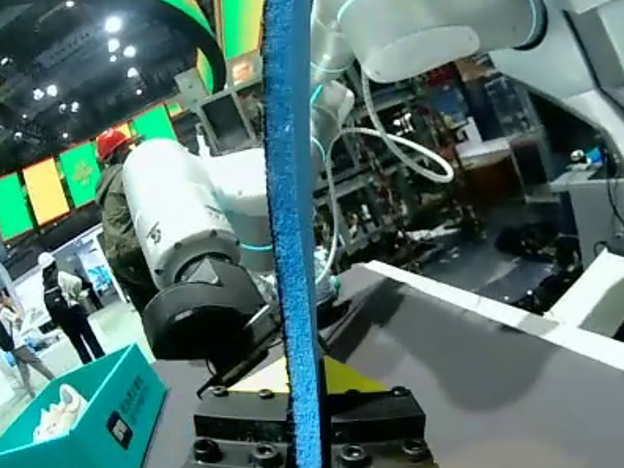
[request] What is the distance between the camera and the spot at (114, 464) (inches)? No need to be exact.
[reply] 13
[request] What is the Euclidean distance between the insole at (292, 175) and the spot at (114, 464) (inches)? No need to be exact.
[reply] 21
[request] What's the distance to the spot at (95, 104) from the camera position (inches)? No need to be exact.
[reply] 215
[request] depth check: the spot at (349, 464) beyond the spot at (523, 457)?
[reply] no
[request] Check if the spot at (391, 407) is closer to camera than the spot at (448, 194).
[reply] yes
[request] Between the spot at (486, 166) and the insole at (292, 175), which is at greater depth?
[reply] spot at (486, 166)
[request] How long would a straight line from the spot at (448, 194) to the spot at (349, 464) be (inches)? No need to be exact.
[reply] 126
